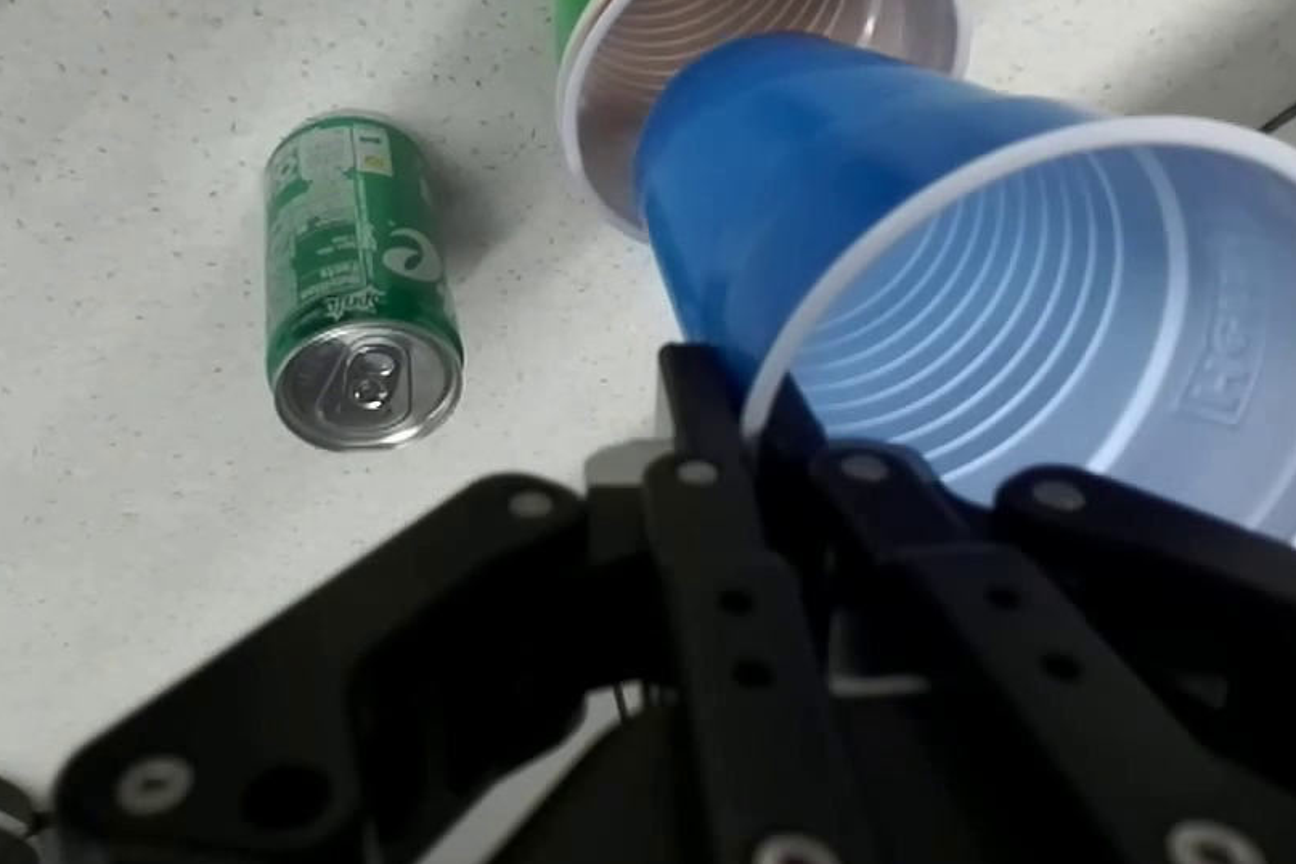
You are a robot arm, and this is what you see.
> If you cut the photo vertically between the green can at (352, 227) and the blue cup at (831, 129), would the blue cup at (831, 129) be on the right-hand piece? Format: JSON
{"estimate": "yes"}
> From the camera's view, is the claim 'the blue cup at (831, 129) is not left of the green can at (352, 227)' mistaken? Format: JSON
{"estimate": "no"}
